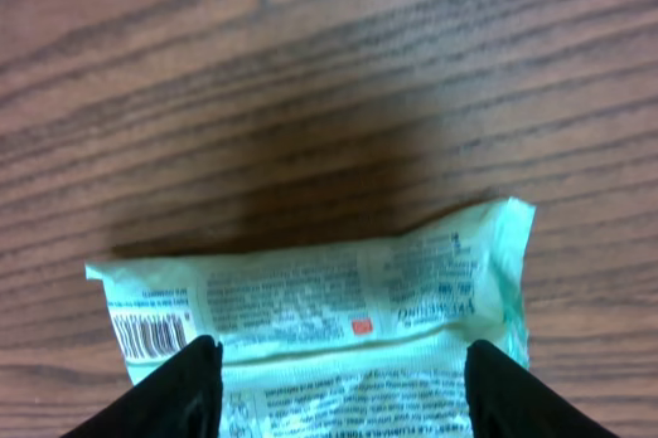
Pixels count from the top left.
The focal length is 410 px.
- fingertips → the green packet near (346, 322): 1 centimeter.
